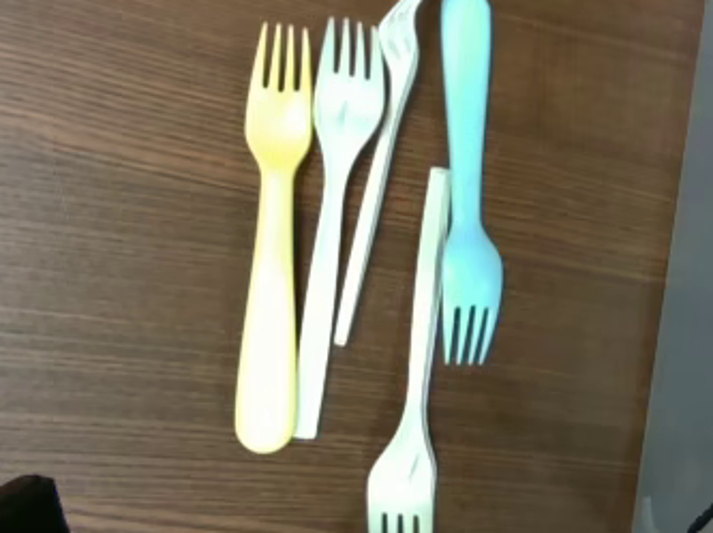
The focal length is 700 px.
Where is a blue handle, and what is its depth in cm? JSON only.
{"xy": [465, 26], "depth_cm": 29.1}
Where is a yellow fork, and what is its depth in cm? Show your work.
Location: (279, 99)
Opposite edges: (266, 453), (282, 40)
Size in the image = √((282 - 266)² + (453 - 40)²) = 413 px
Physical size ≈ 15.9 cm
Distance = focal length × physical size / size in the image = 700 × 15.9 / 413 = 26.9 cm
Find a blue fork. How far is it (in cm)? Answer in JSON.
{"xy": [474, 275], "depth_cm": 27.3}
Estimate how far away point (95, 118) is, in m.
0.255
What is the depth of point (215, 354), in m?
0.256
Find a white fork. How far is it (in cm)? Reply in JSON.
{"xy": [403, 476], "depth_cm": 26.3}
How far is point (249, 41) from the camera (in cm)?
27.3
